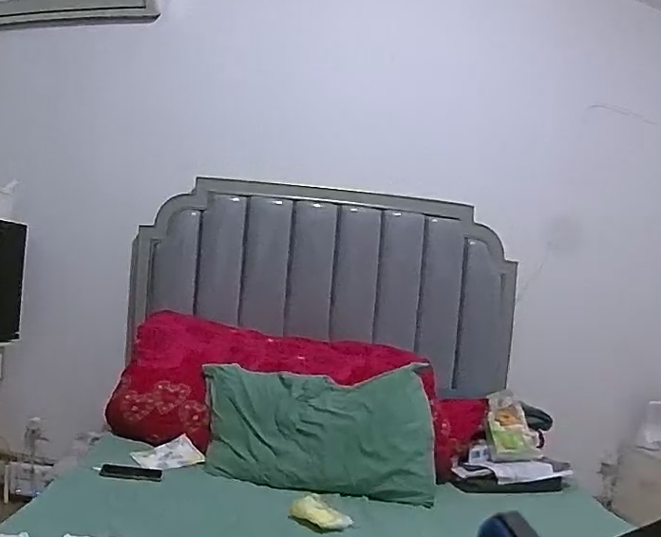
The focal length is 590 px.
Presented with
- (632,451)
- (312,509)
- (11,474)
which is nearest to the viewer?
(312,509)

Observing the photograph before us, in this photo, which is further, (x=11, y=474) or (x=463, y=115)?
(x=463, y=115)

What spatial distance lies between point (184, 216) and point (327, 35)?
3.263 ft

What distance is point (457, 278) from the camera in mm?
2330

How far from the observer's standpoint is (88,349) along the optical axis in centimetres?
217.2

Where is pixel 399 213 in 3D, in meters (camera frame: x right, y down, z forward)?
(0.276, -0.219, 2.316)

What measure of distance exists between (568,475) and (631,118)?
1803 mm

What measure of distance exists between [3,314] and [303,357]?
1.126 meters

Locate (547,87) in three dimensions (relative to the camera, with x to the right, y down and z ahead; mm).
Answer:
(1019, -846, 2486)

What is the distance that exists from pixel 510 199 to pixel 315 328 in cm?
100.6

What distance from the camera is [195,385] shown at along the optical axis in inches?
69.39

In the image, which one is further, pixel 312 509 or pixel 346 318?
pixel 346 318

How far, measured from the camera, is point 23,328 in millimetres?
2135

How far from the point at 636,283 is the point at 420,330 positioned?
44.84 inches

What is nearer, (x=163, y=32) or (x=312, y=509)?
(x=312, y=509)

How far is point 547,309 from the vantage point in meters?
2.435

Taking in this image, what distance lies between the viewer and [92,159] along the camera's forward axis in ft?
7.274

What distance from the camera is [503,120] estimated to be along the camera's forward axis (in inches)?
96.19

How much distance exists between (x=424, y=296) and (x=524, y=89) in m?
1.073

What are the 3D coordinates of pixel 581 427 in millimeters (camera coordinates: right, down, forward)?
(1184, 684, 2452)

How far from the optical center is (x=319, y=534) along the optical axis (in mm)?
1182

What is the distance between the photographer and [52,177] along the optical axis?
86.19 inches

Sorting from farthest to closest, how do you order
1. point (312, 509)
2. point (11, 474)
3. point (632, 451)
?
point (632, 451) > point (11, 474) > point (312, 509)
